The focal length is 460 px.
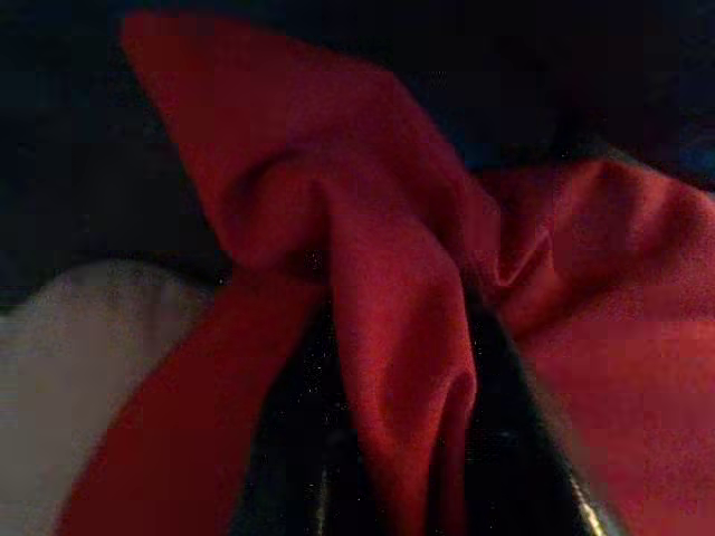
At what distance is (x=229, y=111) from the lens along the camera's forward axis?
6.7 cm

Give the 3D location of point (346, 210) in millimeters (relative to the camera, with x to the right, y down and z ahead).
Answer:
(-2, -8, 64)

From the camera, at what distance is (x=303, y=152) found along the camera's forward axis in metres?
0.070

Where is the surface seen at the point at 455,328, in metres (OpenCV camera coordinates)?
(0.013, 0.008, 0.061)

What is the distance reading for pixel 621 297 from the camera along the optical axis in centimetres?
9.4

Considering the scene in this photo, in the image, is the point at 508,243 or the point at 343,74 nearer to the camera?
the point at 343,74

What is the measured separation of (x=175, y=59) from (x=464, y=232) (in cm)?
5.7

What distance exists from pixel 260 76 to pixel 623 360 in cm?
8.5

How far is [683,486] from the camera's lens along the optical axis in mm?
80

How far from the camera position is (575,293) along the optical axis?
0.095 metres

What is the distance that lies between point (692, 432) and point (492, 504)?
2.26 inches

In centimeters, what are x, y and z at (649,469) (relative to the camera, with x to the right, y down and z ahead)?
(5.2, 3.6, 8.0)

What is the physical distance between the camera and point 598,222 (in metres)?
0.102

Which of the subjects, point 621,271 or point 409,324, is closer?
point 409,324

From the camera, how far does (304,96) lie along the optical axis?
2.76 inches

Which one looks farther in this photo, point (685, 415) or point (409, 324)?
point (685, 415)

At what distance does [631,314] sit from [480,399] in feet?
0.174

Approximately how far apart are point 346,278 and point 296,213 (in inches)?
0.55

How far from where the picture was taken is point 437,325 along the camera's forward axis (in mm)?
62

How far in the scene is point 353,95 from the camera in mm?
75

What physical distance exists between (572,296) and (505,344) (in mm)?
41
